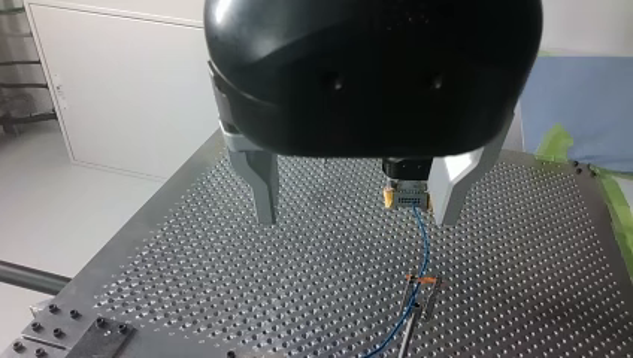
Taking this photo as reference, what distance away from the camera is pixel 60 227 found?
1741 mm

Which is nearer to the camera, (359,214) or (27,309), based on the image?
(359,214)

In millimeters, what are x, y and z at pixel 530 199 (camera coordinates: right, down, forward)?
(400, 11, 871)

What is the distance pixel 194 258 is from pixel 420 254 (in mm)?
349

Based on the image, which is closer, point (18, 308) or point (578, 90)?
point (578, 90)

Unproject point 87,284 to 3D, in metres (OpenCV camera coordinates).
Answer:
(-0.320, 0.124, 0.622)

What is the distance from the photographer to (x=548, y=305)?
65.4cm

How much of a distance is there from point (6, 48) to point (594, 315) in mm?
2384

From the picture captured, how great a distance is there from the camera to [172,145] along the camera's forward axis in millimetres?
1866

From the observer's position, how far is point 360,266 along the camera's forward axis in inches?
27.13

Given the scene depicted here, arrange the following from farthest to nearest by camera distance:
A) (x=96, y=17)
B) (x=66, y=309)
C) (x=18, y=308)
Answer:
(x=96, y=17) > (x=18, y=308) > (x=66, y=309)

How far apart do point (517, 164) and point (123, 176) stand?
66.05 inches

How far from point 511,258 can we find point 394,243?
18.6 centimetres

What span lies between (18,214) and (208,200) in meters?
1.398

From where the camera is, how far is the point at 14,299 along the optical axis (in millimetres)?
1506

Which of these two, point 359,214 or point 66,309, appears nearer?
point 66,309

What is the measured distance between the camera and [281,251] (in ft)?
2.314

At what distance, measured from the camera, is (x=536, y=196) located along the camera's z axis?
882 millimetres

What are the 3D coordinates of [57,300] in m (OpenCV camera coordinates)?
(-0.345, 0.141, 0.595)

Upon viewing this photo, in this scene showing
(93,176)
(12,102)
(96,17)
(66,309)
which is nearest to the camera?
(66,309)

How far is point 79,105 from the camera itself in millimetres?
1852

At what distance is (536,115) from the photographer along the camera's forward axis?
116.4 cm

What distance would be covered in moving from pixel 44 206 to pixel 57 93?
46.1 centimetres
